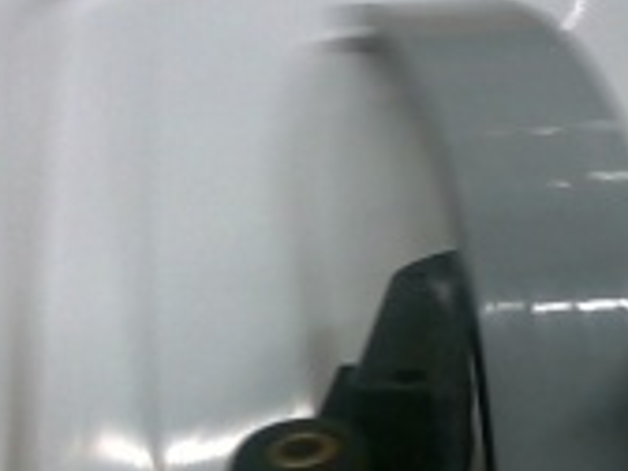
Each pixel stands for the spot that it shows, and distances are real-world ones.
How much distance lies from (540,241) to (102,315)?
87 millimetres

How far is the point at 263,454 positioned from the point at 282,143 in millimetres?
98

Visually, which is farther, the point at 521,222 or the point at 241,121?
the point at 241,121

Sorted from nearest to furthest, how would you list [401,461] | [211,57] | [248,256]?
[401,461] → [248,256] → [211,57]

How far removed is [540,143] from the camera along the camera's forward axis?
9.6cm

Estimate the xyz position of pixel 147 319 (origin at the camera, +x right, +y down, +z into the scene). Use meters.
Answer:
(-0.027, 0.015, 0.147)

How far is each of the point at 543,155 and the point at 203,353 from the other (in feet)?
0.231

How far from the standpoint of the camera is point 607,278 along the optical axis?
8.7cm

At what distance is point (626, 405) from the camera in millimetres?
83

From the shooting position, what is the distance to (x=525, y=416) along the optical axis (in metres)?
0.084

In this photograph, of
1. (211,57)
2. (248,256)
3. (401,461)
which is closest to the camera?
(401,461)

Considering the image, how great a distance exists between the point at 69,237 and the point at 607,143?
0.103m

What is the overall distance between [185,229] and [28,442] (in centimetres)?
4.4

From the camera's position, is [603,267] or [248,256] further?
[248,256]

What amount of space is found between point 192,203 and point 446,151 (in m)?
0.073

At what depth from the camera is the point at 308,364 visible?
13.6 centimetres

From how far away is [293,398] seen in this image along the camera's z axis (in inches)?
5.25

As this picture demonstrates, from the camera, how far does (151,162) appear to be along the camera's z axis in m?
0.167

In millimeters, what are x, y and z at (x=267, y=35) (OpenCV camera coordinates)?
(-8, -42, 180)

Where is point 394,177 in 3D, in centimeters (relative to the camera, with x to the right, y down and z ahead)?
(1.6, -1.1, 15.4)

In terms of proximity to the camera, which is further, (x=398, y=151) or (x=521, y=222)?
(x=398, y=151)

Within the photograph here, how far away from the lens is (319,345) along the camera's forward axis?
0.451ft

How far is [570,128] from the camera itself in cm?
9.7
